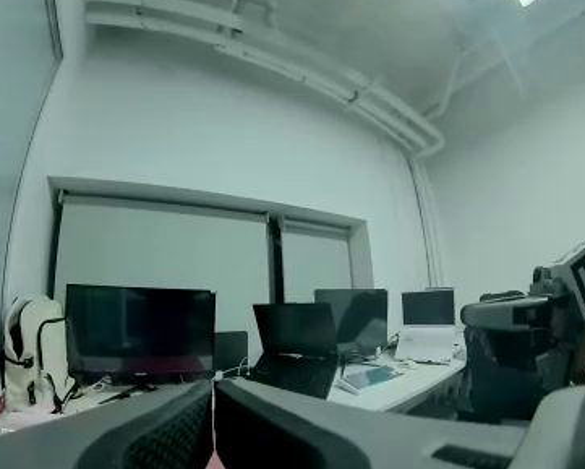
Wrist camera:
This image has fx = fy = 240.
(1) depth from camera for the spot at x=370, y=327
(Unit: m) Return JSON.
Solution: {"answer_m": 1.538}
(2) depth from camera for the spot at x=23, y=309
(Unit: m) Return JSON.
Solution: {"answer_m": 0.435}
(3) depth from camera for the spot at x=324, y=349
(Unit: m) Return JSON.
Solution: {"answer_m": 0.946}
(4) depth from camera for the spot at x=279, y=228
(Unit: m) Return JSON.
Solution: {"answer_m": 1.802}
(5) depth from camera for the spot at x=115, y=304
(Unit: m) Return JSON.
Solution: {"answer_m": 0.742}
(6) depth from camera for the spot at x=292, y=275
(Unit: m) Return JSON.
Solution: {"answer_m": 1.776}
